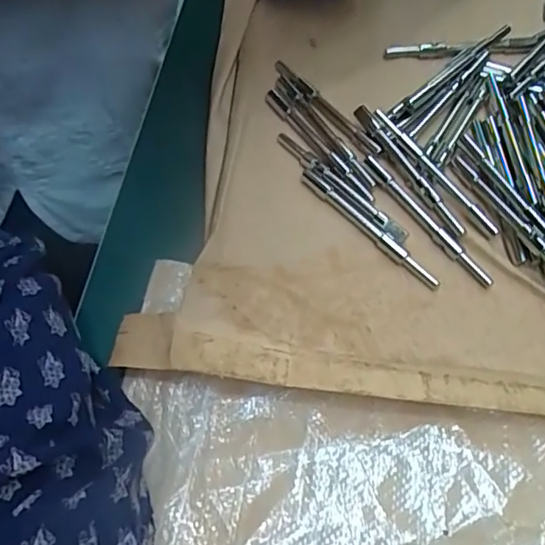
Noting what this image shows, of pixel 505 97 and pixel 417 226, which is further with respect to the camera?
pixel 505 97

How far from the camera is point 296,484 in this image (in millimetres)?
278

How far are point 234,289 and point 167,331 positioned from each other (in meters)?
0.042

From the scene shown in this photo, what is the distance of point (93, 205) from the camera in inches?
19.04

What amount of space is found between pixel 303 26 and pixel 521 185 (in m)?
0.210

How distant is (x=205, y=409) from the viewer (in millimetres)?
303

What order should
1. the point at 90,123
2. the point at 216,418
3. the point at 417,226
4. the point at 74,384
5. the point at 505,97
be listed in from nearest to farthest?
the point at 74,384 → the point at 216,418 → the point at 417,226 → the point at 505,97 → the point at 90,123

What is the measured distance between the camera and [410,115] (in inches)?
15.56

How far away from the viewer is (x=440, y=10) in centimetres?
45.4

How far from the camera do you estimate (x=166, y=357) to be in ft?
0.959

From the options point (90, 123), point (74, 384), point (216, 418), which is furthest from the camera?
point (90, 123)

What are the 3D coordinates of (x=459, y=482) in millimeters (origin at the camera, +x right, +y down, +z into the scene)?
(92, 103, 280)

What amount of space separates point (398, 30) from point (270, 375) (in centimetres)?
29.8

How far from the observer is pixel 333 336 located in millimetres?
311

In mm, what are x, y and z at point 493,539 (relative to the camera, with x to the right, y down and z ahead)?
(105, 127, 270)

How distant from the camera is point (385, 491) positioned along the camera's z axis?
27.9cm

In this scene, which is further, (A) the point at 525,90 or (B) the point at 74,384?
(A) the point at 525,90

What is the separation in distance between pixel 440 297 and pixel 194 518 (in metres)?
0.184

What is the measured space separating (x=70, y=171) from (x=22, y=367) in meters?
0.242

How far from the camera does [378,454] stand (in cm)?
28.6

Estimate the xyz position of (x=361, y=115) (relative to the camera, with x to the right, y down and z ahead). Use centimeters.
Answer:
(6.2, -10.8, 39.1)

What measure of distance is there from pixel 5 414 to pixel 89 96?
0.862 feet

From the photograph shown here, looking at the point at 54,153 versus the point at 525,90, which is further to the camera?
the point at 54,153
